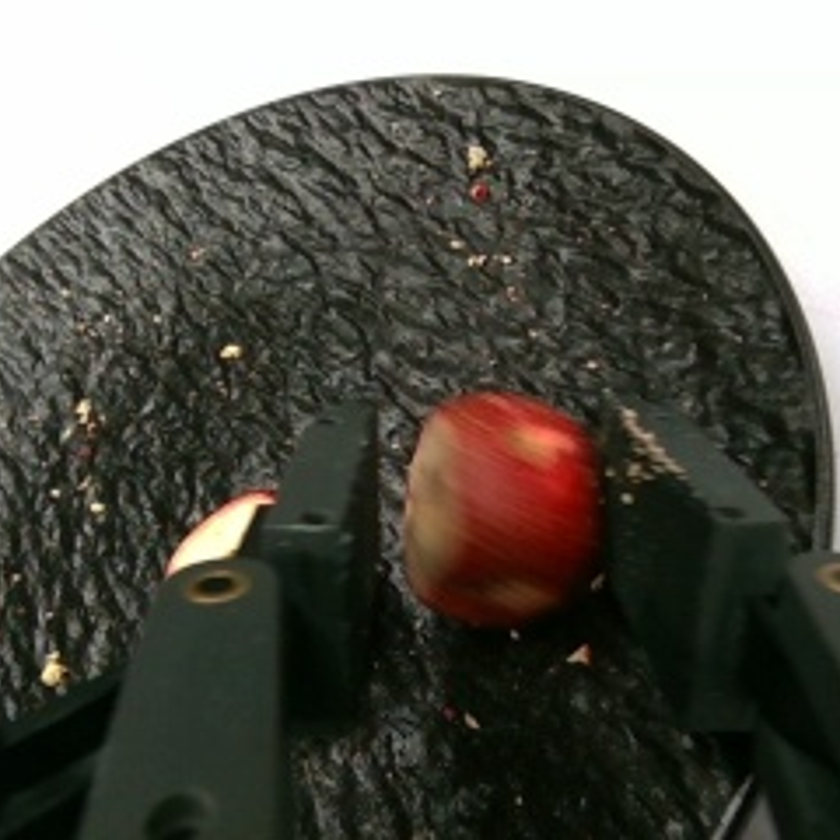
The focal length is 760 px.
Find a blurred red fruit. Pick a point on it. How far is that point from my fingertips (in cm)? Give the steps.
Where the fingertips would meet: at (496, 464), depth ≈ 11.2 cm
Blurred red fruit: at (505, 509), depth ≈ 8.7 cm
Ahead = object depth − fingertip depth = 8.7 − 11.2 = -2.5 cm
Right of the fingertips ≈ -0.1 cm
Down from the fingertips ≈ 0.4 cm
Total distance = √(ahead² + right² + down²) = √((-2.5)² + (-0.1)² + 0.4²) = 2.5 cm
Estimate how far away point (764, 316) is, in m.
0.11
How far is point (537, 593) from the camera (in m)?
0.09
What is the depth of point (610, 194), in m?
0.14
